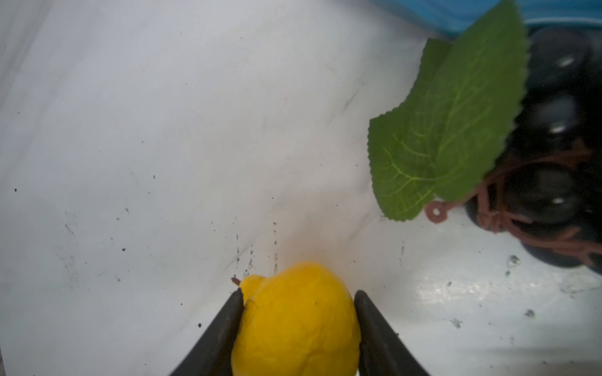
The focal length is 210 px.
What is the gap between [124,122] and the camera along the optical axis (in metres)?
0.167

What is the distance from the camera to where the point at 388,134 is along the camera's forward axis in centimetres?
10.6

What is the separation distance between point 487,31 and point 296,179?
3.74 inches

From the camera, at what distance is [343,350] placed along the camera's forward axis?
0.072 m

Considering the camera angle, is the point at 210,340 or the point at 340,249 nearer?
the point at 210,340

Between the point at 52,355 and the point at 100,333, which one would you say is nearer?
the point at 100,333

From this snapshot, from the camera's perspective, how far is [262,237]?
0.454ft

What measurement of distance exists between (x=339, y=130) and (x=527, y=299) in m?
0.114

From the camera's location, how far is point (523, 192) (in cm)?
6.8

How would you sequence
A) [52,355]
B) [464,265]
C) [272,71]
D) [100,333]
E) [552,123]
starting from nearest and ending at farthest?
[552,123], [464,265], [272,71], [100,333], [52,355]

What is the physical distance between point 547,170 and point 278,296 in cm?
9.2

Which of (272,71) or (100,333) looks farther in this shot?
(100,333)

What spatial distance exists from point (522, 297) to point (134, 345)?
26.6cm

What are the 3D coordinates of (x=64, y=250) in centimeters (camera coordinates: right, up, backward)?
(-22.3, -5.6, -20.2)

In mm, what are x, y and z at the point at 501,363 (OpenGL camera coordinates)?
(95, -78, -105)

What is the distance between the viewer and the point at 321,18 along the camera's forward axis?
114mm

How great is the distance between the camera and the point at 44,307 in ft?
0.718

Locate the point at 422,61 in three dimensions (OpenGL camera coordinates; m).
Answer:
(0.055, 0.054, -0.097)

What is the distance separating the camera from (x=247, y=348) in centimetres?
7.0

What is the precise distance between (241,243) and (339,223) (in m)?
0.067

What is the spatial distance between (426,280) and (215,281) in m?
0.132

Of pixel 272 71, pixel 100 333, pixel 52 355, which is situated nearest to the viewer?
pixel 272 71

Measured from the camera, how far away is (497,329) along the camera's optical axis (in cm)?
10.4
